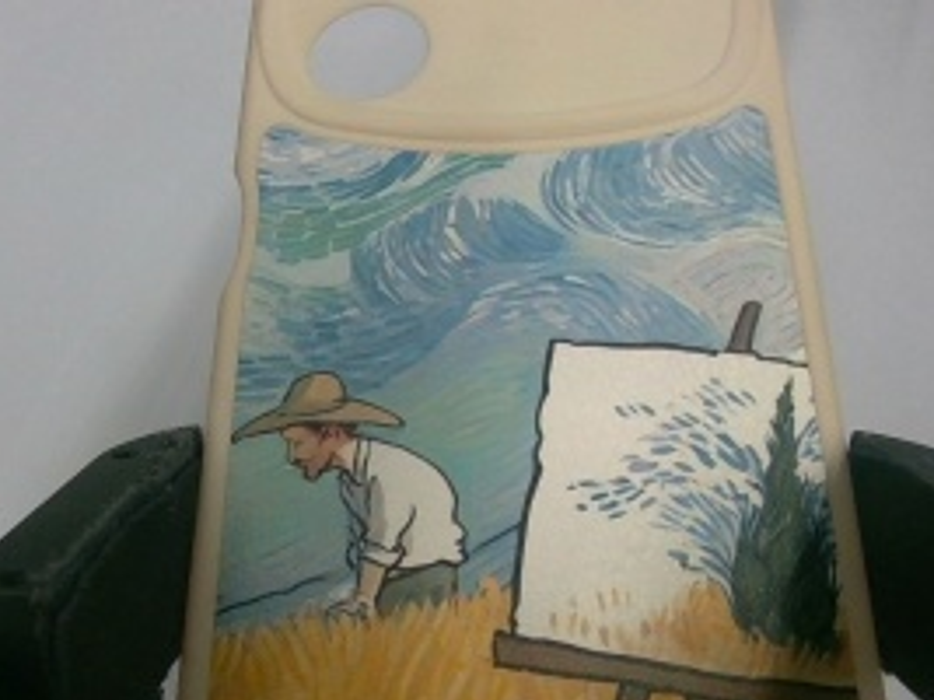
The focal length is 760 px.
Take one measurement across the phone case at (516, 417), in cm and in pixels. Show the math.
Real size ≈ 6.9 cm
Endpoints: (210, 416), (836, 420)
Apparent size = √((836 − 210)² + (420 − 416)²) = 626 px
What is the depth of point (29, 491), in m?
0.212
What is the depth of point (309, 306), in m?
0.087
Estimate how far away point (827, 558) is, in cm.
7.8
